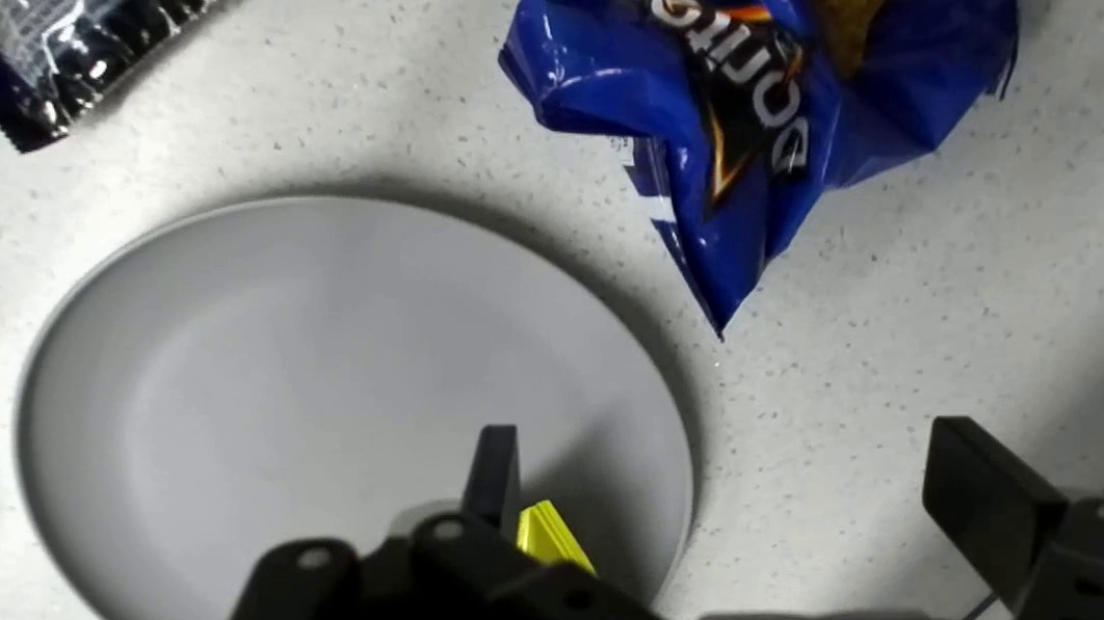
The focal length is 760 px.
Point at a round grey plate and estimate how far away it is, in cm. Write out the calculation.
Location: (285, 356)
Opposite edges: (19, 474), (653, 366)
Apparent size = √((653 − 19)² + (474 − 366)²) = 643 px
Physical size ≈ 24.8 cm
Distance from the camera = focal length × physical size / apparent size = 760 × 24.8 / 643 = 29.3 cm
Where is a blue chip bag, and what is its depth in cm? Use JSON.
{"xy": [774, 97], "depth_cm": 21.6}
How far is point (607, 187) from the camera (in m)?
0.267
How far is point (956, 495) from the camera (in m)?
0.145
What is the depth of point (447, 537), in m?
0.111
